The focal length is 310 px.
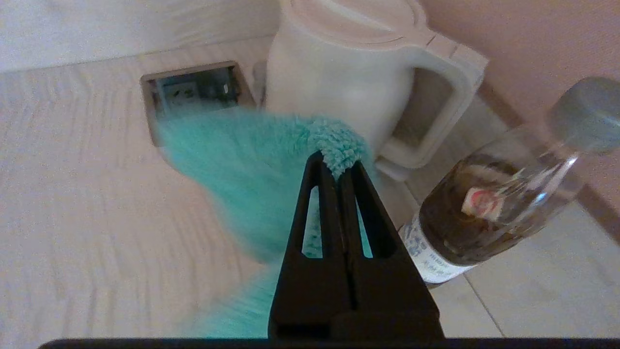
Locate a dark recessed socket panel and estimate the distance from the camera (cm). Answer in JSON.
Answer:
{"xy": [196, 89], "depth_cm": 40.9}

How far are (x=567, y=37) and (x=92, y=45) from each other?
0.52m

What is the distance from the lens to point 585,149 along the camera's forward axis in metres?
0.14

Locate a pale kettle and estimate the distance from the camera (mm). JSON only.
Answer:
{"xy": [358, 82], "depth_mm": 243}

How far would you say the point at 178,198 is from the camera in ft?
1.17

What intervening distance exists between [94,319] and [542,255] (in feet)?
1.26

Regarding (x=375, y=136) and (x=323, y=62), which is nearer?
(x=323, y=62)

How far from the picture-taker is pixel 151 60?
1.508ft

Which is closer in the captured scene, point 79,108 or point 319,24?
point 319,24

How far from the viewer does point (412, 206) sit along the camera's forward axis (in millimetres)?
370

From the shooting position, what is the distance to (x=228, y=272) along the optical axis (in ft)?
1.03

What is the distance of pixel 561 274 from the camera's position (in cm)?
22.4

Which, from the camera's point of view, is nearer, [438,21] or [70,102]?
[438,21]

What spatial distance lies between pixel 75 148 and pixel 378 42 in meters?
0.38

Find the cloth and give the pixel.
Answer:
(252, 175)

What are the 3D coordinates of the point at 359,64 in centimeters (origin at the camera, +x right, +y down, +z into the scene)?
(3.6, -8.3, 23.2)

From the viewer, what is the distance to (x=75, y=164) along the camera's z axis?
36.6cm

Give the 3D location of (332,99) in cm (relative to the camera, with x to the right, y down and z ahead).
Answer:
(1.8, -6.3, 25.5)

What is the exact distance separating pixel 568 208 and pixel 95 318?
1.293ft

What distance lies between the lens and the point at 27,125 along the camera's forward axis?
1.276ft
